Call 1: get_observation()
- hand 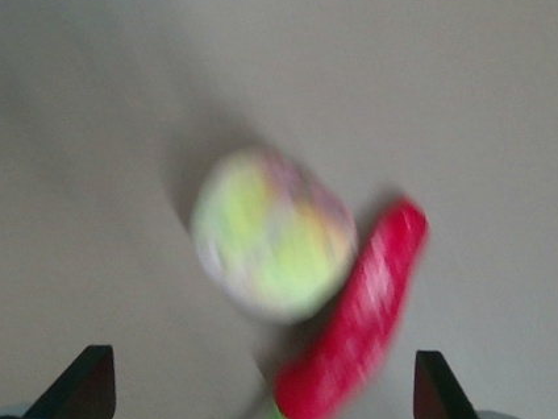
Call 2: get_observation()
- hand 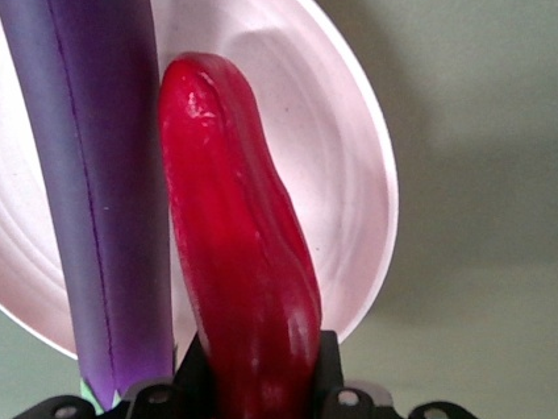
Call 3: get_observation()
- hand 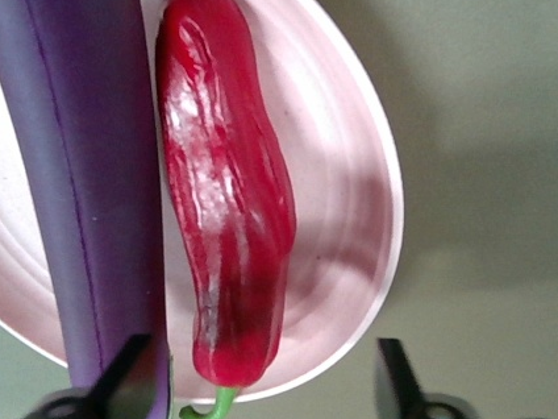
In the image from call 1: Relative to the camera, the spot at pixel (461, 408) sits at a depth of 4.7 in.
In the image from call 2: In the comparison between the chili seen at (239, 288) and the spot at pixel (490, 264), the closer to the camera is the chili seen at (239, 288).
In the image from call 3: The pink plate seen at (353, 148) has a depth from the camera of 6.0 in.
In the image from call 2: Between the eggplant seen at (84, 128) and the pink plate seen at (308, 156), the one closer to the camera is the eggplant.
